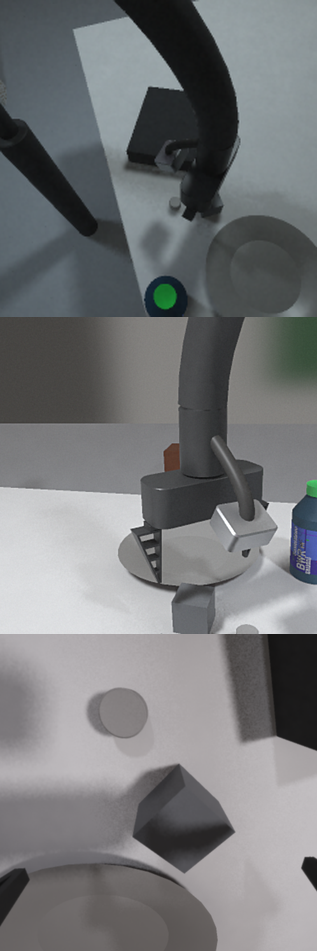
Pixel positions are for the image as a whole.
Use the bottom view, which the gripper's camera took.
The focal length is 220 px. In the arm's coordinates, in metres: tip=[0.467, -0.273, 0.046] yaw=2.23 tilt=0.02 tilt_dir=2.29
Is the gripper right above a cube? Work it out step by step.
Cube: at (181, 820)
Spot straight below the gripper: (167, 821)
Error right in the picture ≈ 0.008 m
Error up in the picture ≈ 0.000 m
Picture right, in the arm's axes = (cos(yaw), sin(yaw)) = (cos(2.23), sin(2.23)) = (-0.612, 0.790)
Picture up, in the arm's axes = (-sin(yaw), cos(yaw)) = (-0.790, -0.612)
Move = error right × picture right + error up × picture up = 0.008 × (-0.612, 0.790) + 0.000 × (-0.790, -0.612) = (-0.005, 0.006) m
New position = tip + move = (0.467, -0.273) + (-0.005, 0.006) = (0.462, -0.267) m
Distance to move = √((-0.005)² + 0.006²) = 0.008 m
Lined up (within 0.02 m)? 0.008 < 0.02, so yes
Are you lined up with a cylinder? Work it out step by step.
Cylinder: at (123, 712)
Spot straight below the gripper: (167, 821)
Error right in the picture ≈ -0.020 m
Error up in the picture ≈ 0.052 m
Picture right, in the arm's axes = (cos(yaw), sin(yaw)) = (cos(2.23), sin(2.23)) = (-0.612, 0.790)
Picture up, in the arm's axes = (-sin(yaw), cos(yaw)) = (-0.790, -0.612)
Move = error right × picture right + error up × picture up = -0.020 × (-0.612, 0.790) + 0.052 × (-0.790, -0.612) = (-0.029, -0.048) m
New position = tip + move = (0.467, -0.273) + (-0.029, -0.048) = (0.438, -0.321) m
Distance to move = √((-0.029)² + (-0.048)²) = 0.056 m
Lined up (within 0.02 m)? 0.056 ≥ 0.02, so no
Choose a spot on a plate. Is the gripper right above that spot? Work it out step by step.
Plate: at (102, 927)
Spot straight below the gripper: (167, 821)
Error right in the picture ≈ -0.062 m
Error up in the picture ≈ -0.132 m
Picture right, in the arm's axes = (cos(yaw), sin(yaw)) = (cos(2.23), sin(2.23)) = (-0.612, 0.790)
Picture up, in the arm's axes = (-sin(yaw), cos(yaw)) = (-0.790, -0.612)
Move = error right × picture right + error up × picture up = -0.062 × (-0.612, 0.790) + (-0.132) × (-0.790, -0.612) = (0.142, 0.032) m
New position = tip + move = (0.467, -0.273) + (0.142, 0.032) = (0.609, -0.241) m
Distance to move = √(0.142² + 0.032²) = 0.146 m
Lined up (within 0.02 m)? 0.146 ≥ 0.02, so no
